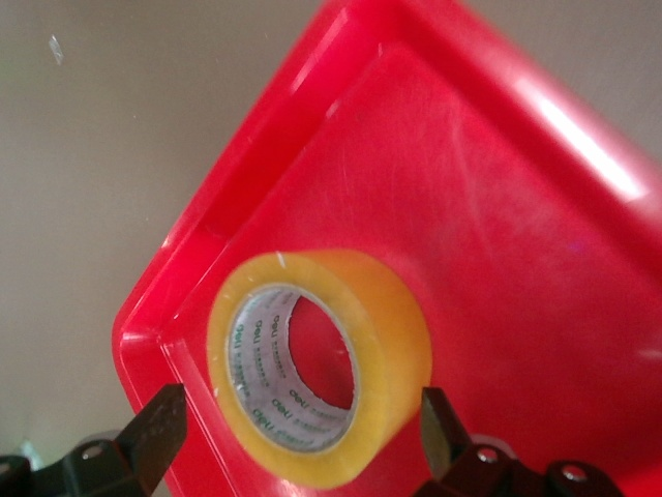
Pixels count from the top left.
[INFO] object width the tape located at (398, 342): 0.11 meters.
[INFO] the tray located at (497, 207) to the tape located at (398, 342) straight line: 0.08 meters.
